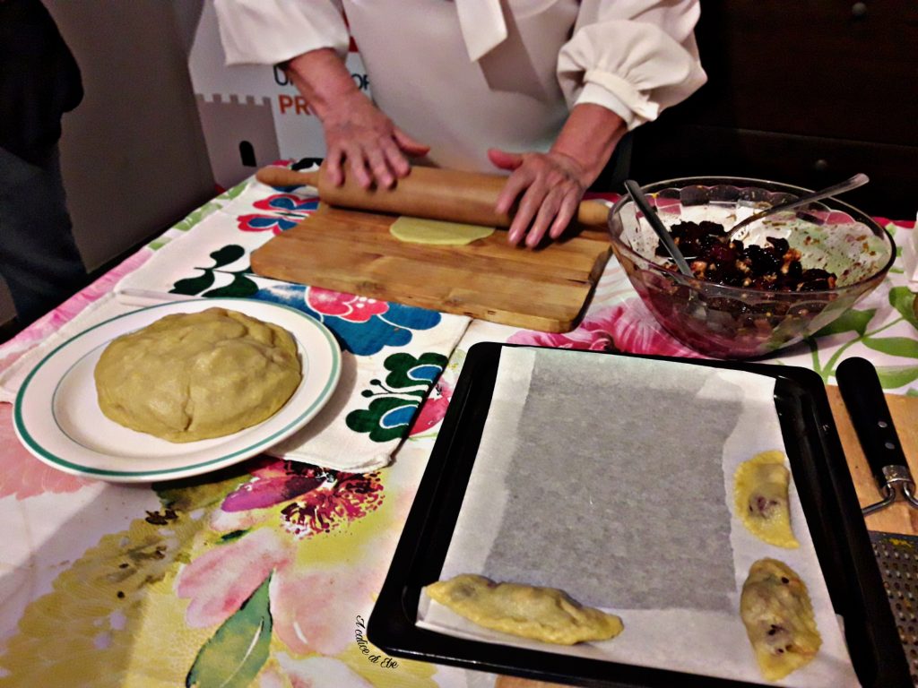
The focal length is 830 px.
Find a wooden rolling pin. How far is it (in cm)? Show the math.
Pixel: (423, 194)
Edge pixels: (255, 176), (608, 214)
Apparent size = sqrt((608 - 255)**2 + (214 - 176)**2) = 355 px
Actual size ~ 40.5 cm
Depth = focal length * actual size / apparent size = 830 * 40.5 / 355 = 94.7 cm
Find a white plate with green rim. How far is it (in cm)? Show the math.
Pixel: (142, 455)
Edge pixels: (15, 427), (341, 367)
Apparent size = sqrt((341 - 15)**2 + (427 - 367)**2) = 331 px
Actual size ~ 25.9 cm
Depth = focal length * actual size / apparent size = 830 * 25.9 / 331 = 64.9 cm
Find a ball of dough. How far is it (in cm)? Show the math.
Pixel: (197, 374)
Edge pixels: (97, 387), (298, 361)
Apparent size = sqrt((298 - 97)**2 + (387 - 361)**2) = 203 px
Actual size ~ 16.1 cm
Depth = focal length * actual size / apparent size = 830 * 16.1 / 203 = 65.8 cm
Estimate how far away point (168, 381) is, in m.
0.650
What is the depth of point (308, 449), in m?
0.653
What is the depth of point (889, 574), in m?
0.549
